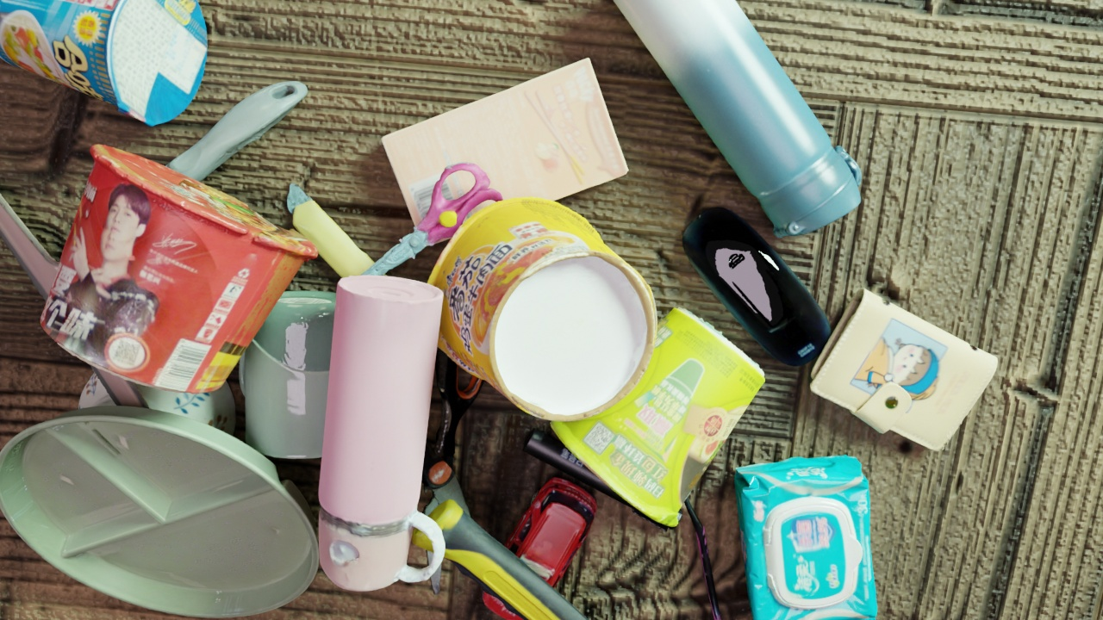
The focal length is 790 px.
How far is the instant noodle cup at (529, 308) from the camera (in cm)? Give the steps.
Edges: (447, 242), (641, 378)
Physical span parallel to the image plane: about 15.5 cm
Apparent span = sqrt((641 - 447)^2 + (378 - 242)^2) = 237 px
Depth = focal length * physical span / apparent span = 790 * 15.5 / 237 = 51.7 cm
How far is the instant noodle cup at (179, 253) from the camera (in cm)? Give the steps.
Edges: (91, 154), (317, 255)
Physical span parallel to the image plane: about 15.0 cm
Apparent span = sqrt((317 - 91)^2 + (255 - 154)^2) = 248 px
Depth = focal length * physical span / apparent span = 790 * 15.0 / 248 = 47.8 cm
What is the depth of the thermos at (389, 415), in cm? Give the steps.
Edges: (381, 276), (381, 588)
Physical span parallel to the image plane: about 20.0 cm
Apparent span = 588 - 276 = 312 px
Depth = focal length * physical span / apparent span = 790 * 20.0 / 312 = 50.6 cm
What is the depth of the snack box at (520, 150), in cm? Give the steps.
Edges: (402, 194), (610, 116)
Physical span parallel to the image plane: about 15.8 cm
Apparent span = sqrt((610 - 402)^2 + (194 - 116)^2) = 222 px
Depth = focal length * physical span / apparent span = 790 * 15.8 / 222 = 56.2 cm
